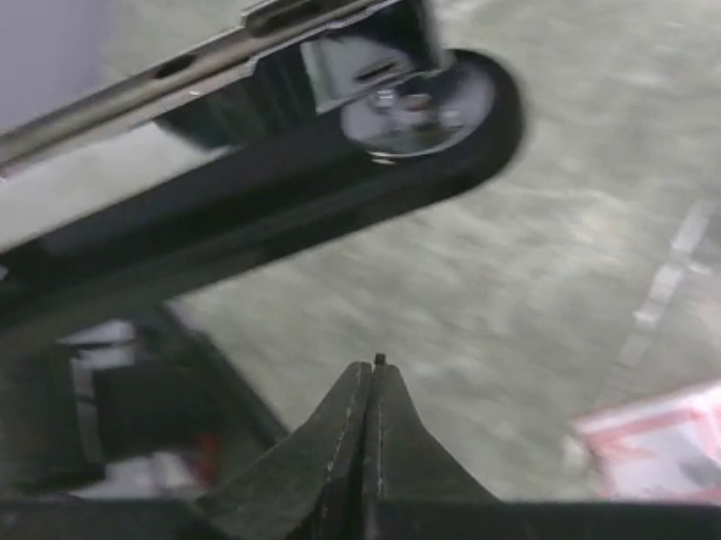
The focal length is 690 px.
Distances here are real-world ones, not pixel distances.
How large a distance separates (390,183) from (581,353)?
148mm

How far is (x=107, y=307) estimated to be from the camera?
0.140m

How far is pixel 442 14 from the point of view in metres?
0.290

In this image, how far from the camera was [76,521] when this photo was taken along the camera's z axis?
0.110ft

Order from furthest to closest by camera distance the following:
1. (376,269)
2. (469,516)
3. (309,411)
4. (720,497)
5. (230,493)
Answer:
(309,411), (376,269), (720,497), (230,493), (469,516)

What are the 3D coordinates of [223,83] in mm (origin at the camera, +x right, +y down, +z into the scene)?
(-21, -28, 107)

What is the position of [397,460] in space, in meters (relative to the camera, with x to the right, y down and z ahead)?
(0.005, 0.025, 0.090)

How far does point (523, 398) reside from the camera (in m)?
0.267

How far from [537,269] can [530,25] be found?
9.1cm

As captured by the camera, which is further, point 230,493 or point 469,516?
point 230,493

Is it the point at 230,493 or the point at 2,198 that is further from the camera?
the point at 2,198

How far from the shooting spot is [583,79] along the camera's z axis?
0.241 meters

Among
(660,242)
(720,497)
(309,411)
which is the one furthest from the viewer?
(309,411)

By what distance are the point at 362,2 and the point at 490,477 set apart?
0.733 feet

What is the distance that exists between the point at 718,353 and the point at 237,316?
29.6cm

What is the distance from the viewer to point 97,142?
0.111 m

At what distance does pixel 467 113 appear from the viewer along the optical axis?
124mm

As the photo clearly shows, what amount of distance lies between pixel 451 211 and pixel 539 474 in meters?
0.113

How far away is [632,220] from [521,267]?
0.161 ft

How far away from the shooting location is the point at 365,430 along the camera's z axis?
0.102m

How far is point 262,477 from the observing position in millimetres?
85

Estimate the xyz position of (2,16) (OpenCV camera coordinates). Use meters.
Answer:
(-0.281, -0.199, 0.561)

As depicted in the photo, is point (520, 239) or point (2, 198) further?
point (520, 239)
